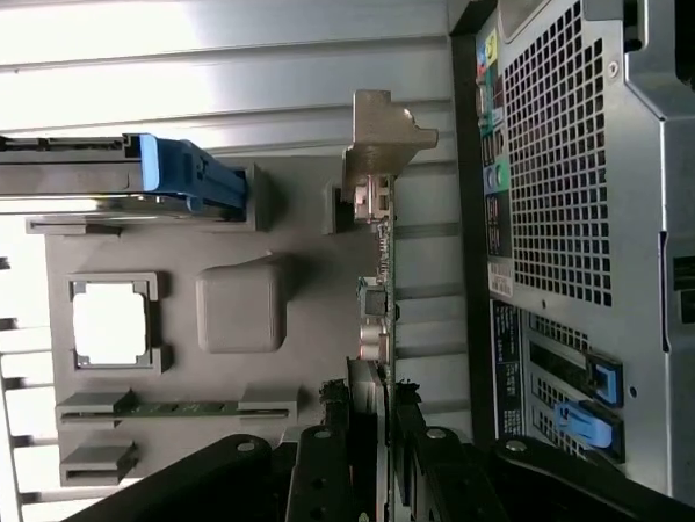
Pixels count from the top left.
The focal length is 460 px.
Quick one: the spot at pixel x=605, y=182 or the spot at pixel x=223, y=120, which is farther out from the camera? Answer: Looks like the spot at pixel x=223, y=120.
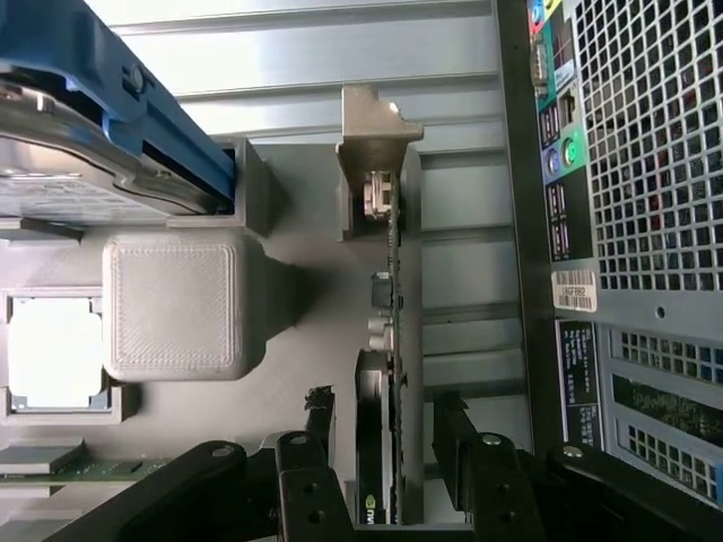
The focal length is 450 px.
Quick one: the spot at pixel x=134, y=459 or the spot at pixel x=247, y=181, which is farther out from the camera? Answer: Looks like the spot at pixel x=134, y=459.
